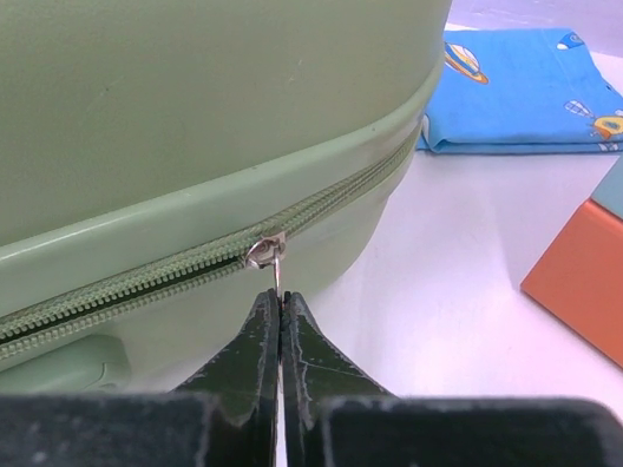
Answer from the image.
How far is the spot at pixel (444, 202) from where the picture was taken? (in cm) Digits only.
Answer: 33.7
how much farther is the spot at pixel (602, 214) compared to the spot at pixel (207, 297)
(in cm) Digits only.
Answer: 7.2
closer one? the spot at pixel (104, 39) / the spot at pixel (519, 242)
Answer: spot at pixel (104, 39)
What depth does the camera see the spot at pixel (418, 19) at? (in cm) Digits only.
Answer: 13.7
